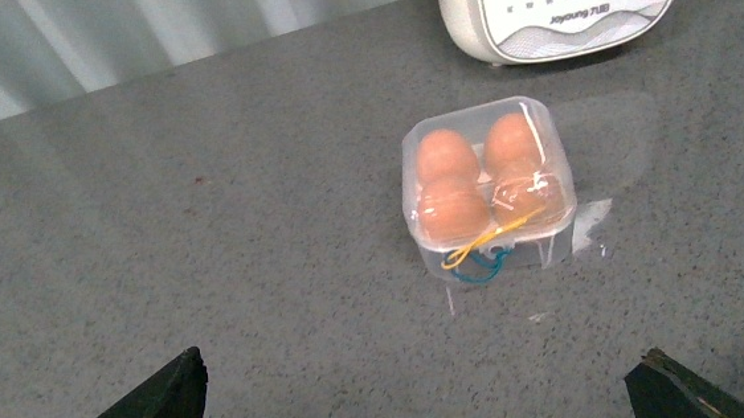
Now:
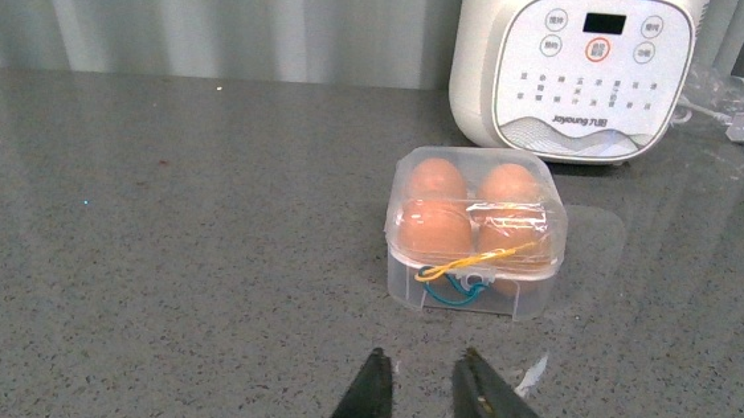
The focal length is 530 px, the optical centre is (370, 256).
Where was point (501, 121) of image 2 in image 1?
[497, 40]
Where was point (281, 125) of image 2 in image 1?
[289, 95]
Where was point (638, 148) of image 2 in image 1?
[651, 20]
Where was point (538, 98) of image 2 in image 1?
[529, 6]
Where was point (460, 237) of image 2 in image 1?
[474, 215]
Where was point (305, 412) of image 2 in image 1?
[380, 408]
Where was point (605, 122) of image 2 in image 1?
[607, 6]
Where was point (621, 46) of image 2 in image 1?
out of view
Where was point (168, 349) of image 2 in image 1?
[261, 377]
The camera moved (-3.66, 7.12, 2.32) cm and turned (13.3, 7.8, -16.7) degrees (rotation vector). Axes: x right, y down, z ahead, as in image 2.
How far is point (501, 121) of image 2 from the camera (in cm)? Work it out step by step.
In image 1: (497, 40)
Lens distortion: small
With the camera's turn undone = (497, 40) rotated by (-13.3, -7.8, 16.7) degrees = (453, 207)
Disparity in y = 207 - 121 = 86 px
Pixels from centre = 207 - 256 = -49 px
Depth = (focal length * move down - pixels from centre * move ahead) / disparity = (530 * 7.12 - (-49) * 2.32) / 86 = (3773.6 - (-113.68)) / 86 = 3887.28 / 86 = 45.2 cm
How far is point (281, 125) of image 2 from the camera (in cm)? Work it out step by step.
In image 1: (289, 95)
Lens distortion: small
With the camera's turn undone = (289, 95) rotated by (-13.3, -7.8, 16.7) degrees = (251, 193)
Disparity in y = 193 - 125 = 68 px
Pixels from centre = 193 - 256 = -63 px
Depth = (focal length * move down - pixels from centre * move ahead) / disparity = (530 * 7.12 - (-63) * 2.32) / 68 = (3773.6 - (-146.16)) / 68 = 3919.76 / 68 = 57.6 cm
